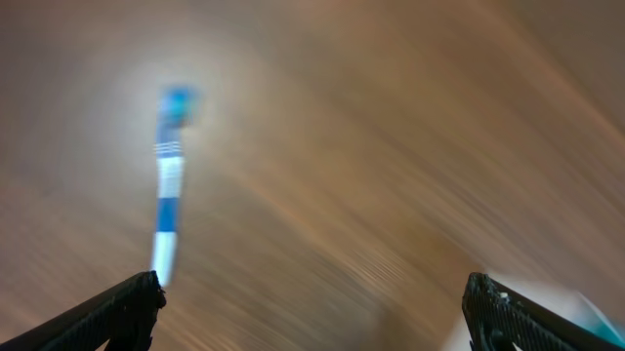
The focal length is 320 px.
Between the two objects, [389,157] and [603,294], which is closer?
[389,157]

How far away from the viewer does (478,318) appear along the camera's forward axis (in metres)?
0.09

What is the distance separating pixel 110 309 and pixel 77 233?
25.6 centimetres

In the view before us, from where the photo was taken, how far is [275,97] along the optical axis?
32.4cm

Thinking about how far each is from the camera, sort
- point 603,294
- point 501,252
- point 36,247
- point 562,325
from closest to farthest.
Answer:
point 562,325, point 36,247, point 501,252, point 603,294

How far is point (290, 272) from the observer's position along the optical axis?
312 millimetres

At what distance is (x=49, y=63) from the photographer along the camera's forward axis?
0.28m

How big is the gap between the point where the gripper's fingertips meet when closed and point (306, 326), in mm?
244

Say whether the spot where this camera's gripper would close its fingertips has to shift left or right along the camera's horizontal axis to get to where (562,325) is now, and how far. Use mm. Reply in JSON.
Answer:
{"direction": "right", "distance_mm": 51}

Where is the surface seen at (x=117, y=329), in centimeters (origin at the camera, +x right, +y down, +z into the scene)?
(-4.8, 3.7, 7.7)

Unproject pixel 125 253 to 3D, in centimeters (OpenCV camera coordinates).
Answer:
(-16.7, 6.9, 28.0)

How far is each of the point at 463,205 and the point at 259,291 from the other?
24.4cm

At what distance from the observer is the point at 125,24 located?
0.30 metres

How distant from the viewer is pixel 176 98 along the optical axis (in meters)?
0.30

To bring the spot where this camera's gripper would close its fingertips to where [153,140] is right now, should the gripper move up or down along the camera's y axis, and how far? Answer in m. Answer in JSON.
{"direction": "up", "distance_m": 0.067}

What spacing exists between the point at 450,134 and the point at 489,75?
3.81 inches

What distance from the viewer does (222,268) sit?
298mm

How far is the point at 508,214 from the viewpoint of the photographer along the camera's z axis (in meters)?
0.38

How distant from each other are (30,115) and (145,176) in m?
0.11

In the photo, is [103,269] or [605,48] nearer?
[103,269]

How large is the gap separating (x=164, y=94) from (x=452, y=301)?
37.0 cm

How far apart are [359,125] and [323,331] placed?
216 millimetres

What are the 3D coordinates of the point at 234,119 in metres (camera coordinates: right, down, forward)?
(-0.077, -0.056, 0.312)

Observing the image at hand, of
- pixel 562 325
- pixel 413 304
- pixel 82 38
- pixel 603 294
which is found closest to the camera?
pixel 562 325

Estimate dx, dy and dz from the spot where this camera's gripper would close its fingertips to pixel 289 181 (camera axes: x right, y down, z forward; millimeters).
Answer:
(-23, -28, 224)

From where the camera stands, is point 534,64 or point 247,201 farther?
point 534,64

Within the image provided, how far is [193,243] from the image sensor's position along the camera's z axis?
0.29 metres
